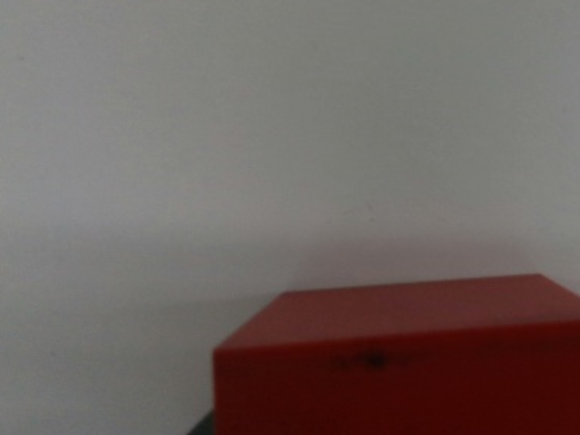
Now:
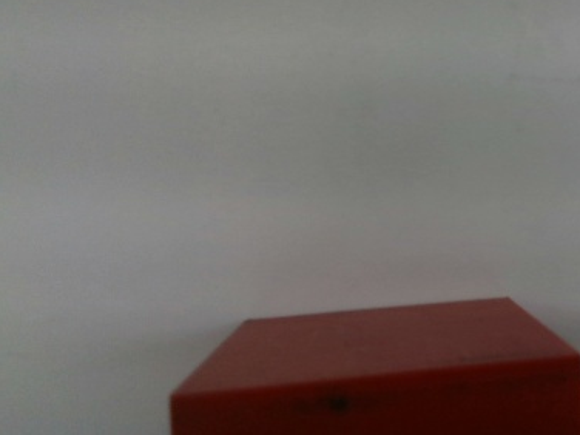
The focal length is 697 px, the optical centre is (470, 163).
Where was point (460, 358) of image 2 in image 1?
on the gripper
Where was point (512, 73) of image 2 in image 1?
out of view
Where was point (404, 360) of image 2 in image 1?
on the gripper
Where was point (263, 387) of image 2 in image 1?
on the gripper
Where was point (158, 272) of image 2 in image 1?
out of view
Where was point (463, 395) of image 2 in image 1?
moved
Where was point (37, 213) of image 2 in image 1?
out of view
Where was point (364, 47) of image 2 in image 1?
out of view
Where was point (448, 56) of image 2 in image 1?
out of view
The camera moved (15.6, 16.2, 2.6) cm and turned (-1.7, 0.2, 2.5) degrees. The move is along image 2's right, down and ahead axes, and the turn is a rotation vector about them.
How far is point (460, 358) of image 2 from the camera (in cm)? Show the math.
Match in image 1: it moves with the camera, so can't triangulate
Depth by eye: about 9.4 cm
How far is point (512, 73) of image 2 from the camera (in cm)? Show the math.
Match in image 1: out of view, so can't triangulate
Depth by eye: about 12.1 cm
